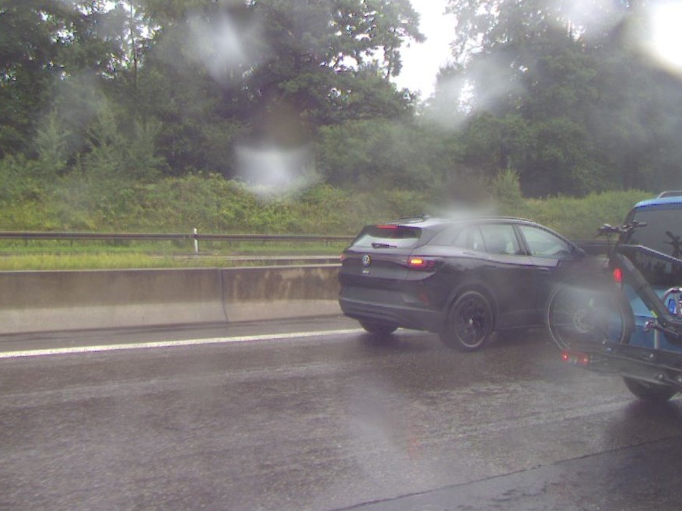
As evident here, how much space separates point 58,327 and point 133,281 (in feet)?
4.09

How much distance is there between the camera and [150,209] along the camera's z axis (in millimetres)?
38361

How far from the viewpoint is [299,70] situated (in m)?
49.1

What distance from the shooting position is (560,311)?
20.4 feet

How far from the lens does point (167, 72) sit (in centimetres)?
4956

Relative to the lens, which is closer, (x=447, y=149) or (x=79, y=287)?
(x=79, y=287)

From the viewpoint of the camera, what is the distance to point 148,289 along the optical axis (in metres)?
10.5

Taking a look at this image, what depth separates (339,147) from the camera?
68.0 meters

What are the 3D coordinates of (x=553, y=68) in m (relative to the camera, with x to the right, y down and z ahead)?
(18.57, -15.98, 69.85)

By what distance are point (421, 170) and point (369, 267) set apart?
176 ft

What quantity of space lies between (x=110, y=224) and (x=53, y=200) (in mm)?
2960

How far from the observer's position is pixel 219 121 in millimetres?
50815

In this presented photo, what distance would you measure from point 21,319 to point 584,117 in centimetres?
7346

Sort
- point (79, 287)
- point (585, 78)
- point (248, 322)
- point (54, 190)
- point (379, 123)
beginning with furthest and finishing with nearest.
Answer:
point (585, 78) > point (379, 123) > point (54, 190) > point (248, 322) > point (79, 287)

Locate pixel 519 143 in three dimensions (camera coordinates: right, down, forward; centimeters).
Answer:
(1467, -903, 6569)

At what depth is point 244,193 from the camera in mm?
42644

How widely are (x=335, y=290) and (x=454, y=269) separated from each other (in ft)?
9.30

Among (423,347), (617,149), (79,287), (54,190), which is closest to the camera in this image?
(423,347)

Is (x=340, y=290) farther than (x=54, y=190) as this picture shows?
No

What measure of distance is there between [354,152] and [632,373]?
57.7m

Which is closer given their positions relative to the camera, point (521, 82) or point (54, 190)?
point (54, 190)

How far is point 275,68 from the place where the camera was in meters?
56.0

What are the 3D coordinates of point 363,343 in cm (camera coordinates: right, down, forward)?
(24, 96, 886)
